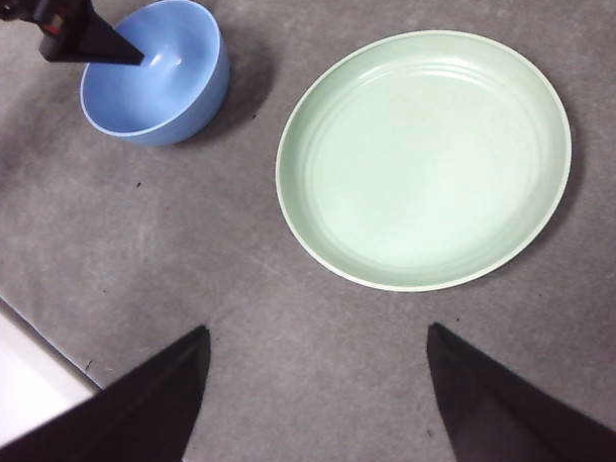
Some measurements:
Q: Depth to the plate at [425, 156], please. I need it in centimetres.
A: 33.8cm
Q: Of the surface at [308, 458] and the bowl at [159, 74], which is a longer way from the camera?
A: the bowl at [159, 74]
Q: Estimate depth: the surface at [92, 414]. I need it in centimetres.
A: 8.0cm
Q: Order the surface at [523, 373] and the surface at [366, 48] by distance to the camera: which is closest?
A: the surface at [523, 373]
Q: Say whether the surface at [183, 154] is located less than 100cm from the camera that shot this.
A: yes
